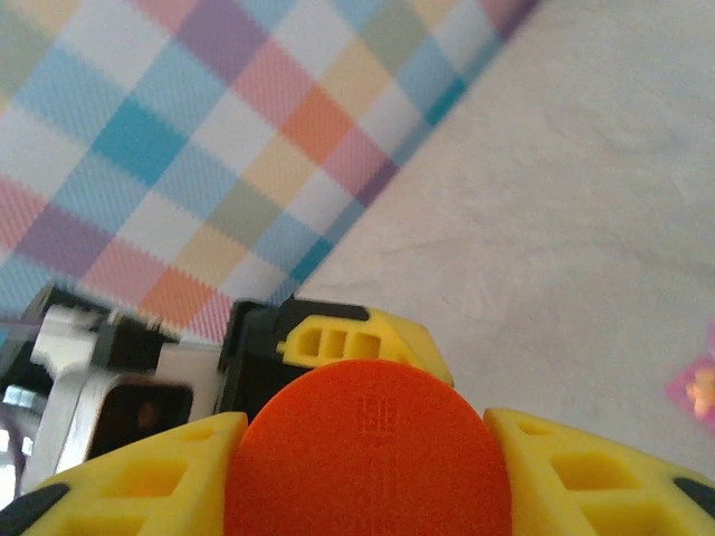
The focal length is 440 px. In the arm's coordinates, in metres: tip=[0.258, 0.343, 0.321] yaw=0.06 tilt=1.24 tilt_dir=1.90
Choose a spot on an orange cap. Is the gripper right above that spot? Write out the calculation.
Orange cap: at (365, 447)
Spot straight below the gripper: (359, 434)
Error right in the image ≈ 0.012 m
Error up in the image ≈ -0.008 m
Image right, in the arm's axes = (cos(yaw), sin(yaw)) = (cos(0.06), sin(0.06)) = (0.998, 0.060)
Image up, in the arm's axes = (-sin(yaw), cos(yaw)) = (-0.060, 0.998)
Move = error right * image right + error up * image up = 0.012 * (0.998, 0.060) + (-0.008) * (-0.060, 0.998) = (0.012, -0.007) m
Target = tip + move = (0.258, 0.343) + (0.012, -0.007) = (0.270, 0.336) m
Distance to move = sqrt(0.012^2 + (-0.007)^2) = 0.014 m
Lined up (within 0.02 m)? 0.014 < 0.02, so yes
